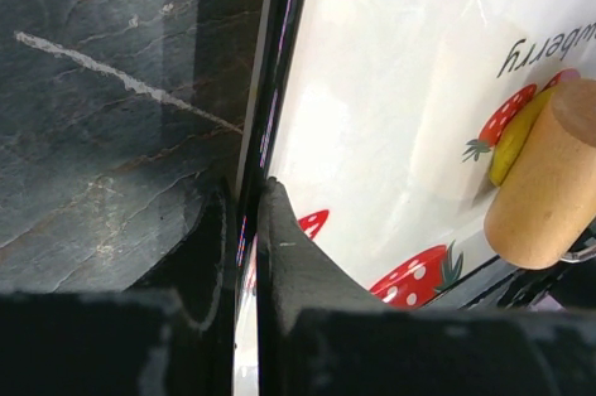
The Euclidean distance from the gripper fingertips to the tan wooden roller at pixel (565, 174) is 5.8 in.
